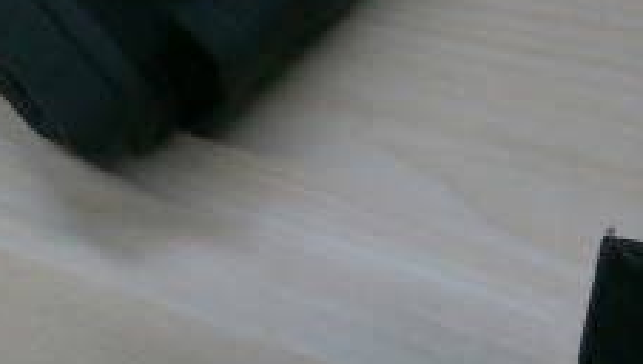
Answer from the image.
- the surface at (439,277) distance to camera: 6 in.
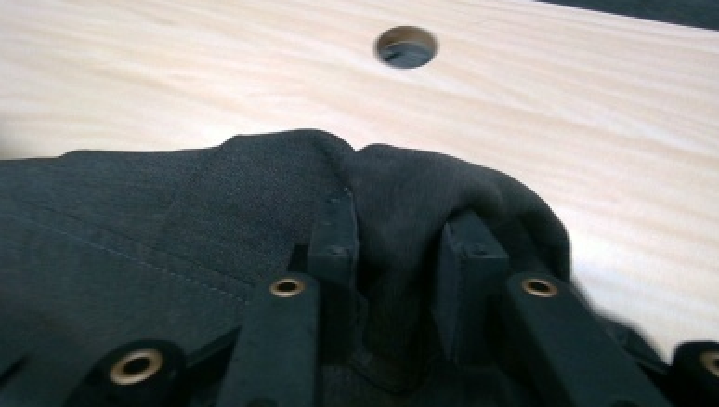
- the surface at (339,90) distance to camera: 12 in.
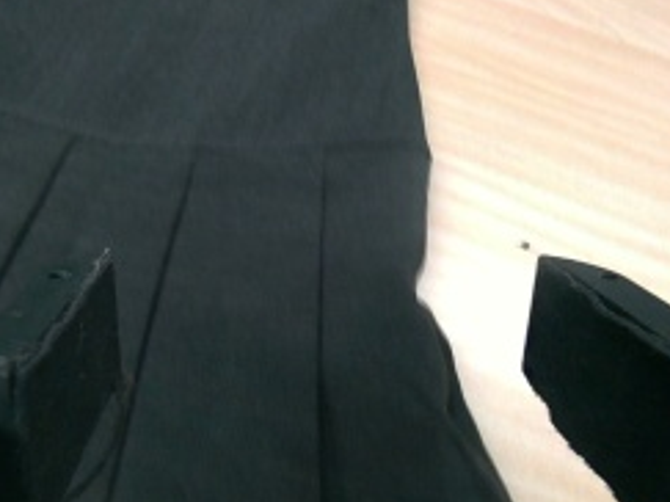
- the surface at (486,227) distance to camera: 10 in.
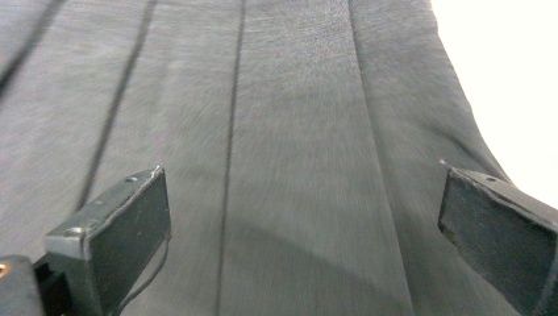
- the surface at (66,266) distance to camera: 2 in.
